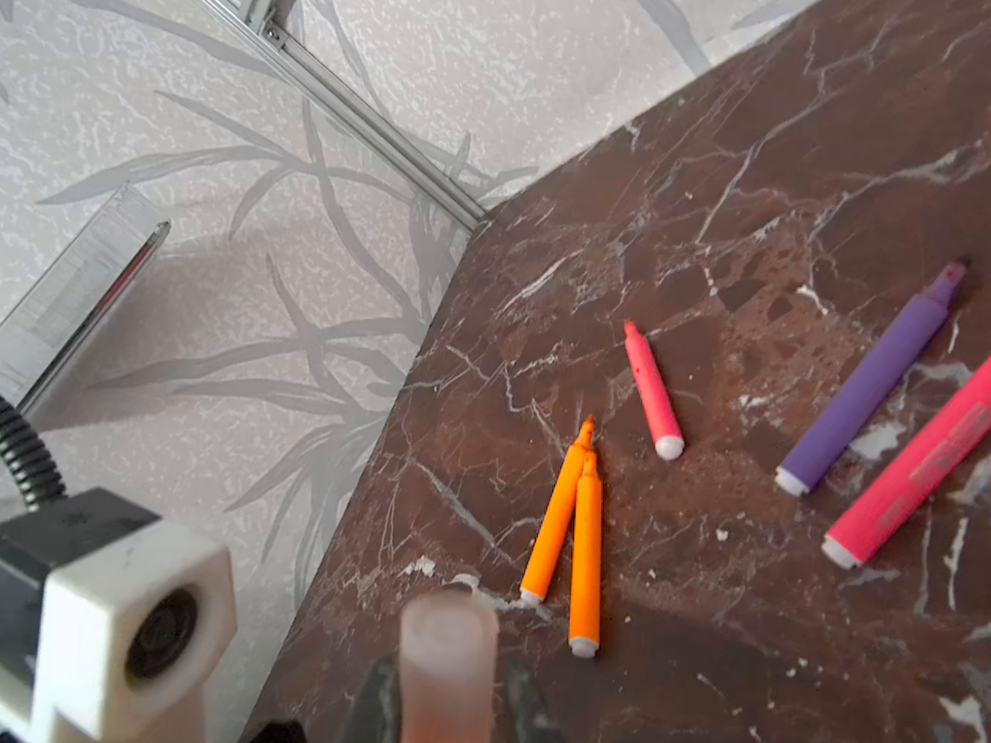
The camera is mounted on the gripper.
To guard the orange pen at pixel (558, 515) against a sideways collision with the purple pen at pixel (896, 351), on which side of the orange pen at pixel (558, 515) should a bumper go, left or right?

Right.

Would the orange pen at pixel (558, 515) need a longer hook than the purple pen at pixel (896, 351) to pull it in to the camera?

Yes.

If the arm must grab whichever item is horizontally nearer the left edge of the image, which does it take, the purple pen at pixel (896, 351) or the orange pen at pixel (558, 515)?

The orange pen.

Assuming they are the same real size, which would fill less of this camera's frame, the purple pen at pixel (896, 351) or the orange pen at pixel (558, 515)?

The orange pen.

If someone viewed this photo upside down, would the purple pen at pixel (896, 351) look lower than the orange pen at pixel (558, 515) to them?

Yes.

